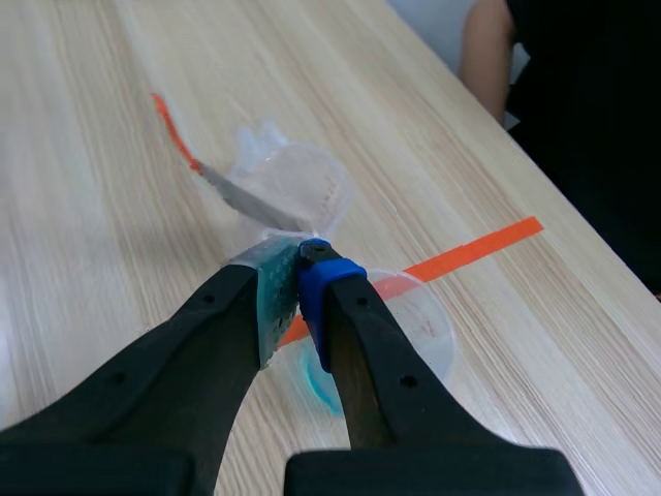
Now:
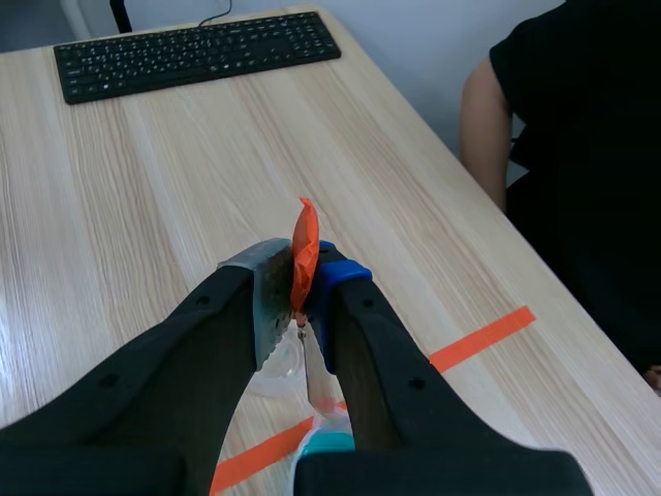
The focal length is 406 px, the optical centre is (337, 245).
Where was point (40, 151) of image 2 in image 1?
[18, 31]
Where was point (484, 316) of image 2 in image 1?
[494, 222]
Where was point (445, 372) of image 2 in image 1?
[458, 268]
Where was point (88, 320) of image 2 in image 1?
[77, 197]
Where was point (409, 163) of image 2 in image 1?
[415, 82]
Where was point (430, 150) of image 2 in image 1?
[435, 72]
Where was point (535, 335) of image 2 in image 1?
[544, 242]
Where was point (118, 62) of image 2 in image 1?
out of view
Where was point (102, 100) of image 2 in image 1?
out of view
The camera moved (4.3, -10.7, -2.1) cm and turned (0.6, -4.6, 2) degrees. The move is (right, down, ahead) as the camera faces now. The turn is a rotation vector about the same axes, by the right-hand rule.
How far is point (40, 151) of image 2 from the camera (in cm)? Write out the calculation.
Match in image 1: (18, 31)
Lens distortion: small
Corrected for the turn = (18, 31) rotated by (-0.6, 4.6, -2) degrees = (63, 58)
Parallax in y = 58 - 151 = -93 px
Pixels from centre = 58 - 245 = -187 px
Depth = (focal length * move down - pixels from centre * move ahead) / parallax = (406 * (-10.7) - (-187) * (-2.1)) / (-93) = (-4344.2 - 392.7) / (-93) = -4736.9 / (-93) = 50.9 cm
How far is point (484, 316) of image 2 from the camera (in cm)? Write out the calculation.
Match in image 1: (494, 222)
Lens distortion: small
Corrected for the turn = (494, 222) rotated by (-0.6, 4.6, -2) degrees = (532, 219)
Parallax in y = 219 - 316 = -97 px
Pixels from centre = 219 - 245 = -26 px
Depth = (focal length * move down - pixels from centre * move ahead) / parallax = (406 * (-10.7) - (-26) * (-2.1)) / (-97) = (-4344.2 - 54.6) / (-97) = -4398.8 / (-97) = 45.3 cm
